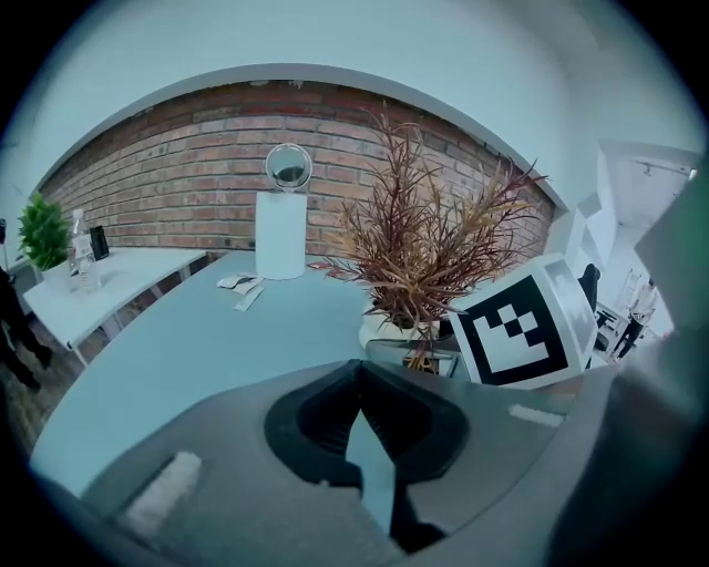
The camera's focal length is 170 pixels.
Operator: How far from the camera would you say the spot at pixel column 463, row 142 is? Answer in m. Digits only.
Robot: 0.549
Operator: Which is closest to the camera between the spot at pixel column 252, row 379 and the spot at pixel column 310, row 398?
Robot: spot at pixel column 310, row 398
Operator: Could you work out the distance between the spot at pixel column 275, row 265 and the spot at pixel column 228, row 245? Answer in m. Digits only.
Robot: 0.369
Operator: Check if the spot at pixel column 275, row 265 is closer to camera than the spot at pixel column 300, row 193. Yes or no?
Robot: Yes
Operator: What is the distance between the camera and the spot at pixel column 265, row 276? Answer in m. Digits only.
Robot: 0.402
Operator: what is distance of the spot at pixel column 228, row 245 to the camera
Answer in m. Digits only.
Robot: 0.570
